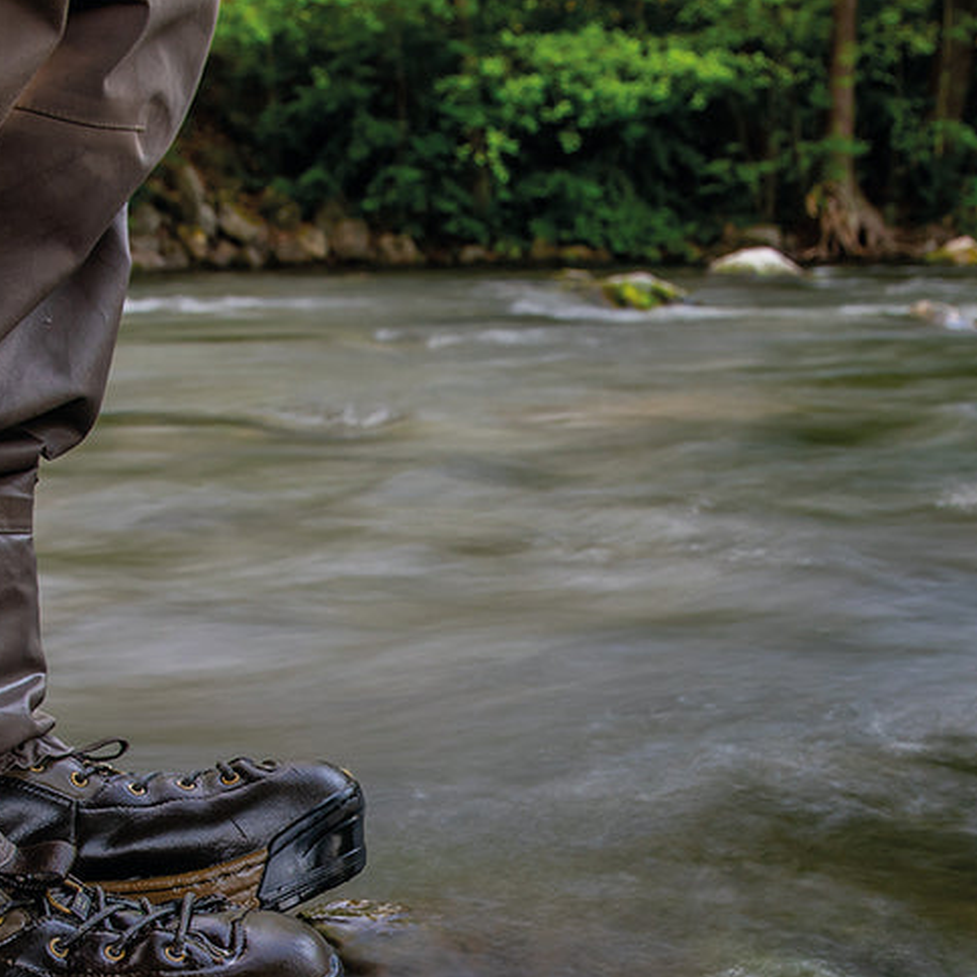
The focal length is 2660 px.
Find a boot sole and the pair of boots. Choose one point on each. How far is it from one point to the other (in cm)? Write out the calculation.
Boot sole: pixel (272, 864), depth ≈ 120.9 cm
Pair of boots: pixel (87, 925), depth ≈ 107.9 cm
Difference across the image ≈ 7.8 cm
Depth difference = 120.9 − 107.9 = 13.0 cm
Straight-line distance = √(difference across the image² + depth difference²) = √(7.8² + 13.0²) = 15.2 cm
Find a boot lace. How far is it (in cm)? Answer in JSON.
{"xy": [122, 919], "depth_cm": 109.0}
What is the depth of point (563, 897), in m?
1.240
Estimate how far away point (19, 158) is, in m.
1.164
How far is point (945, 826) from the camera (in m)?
1.316
